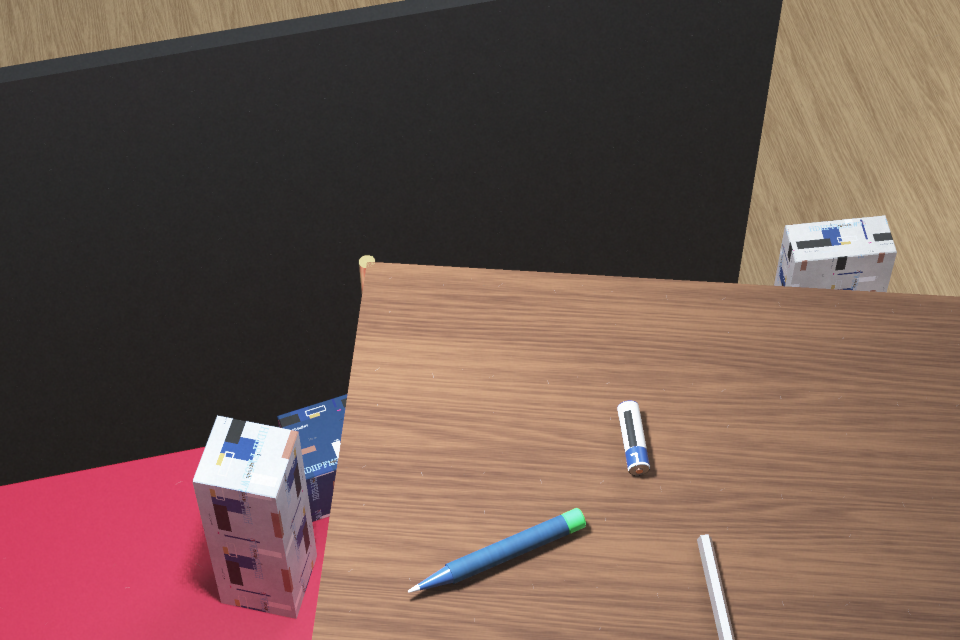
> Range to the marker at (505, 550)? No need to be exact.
1.2 m.
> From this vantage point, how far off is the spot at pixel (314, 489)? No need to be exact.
1.7 m.
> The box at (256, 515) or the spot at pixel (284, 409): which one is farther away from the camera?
The spot at pixel (284, 409).
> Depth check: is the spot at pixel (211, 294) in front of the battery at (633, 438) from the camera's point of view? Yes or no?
No.
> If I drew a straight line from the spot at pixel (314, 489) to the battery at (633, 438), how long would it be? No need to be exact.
0.5 m.
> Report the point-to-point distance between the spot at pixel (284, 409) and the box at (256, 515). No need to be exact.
0.8 m.
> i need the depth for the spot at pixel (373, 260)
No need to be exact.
1.4 m.
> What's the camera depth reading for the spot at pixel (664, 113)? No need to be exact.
2.1 m.
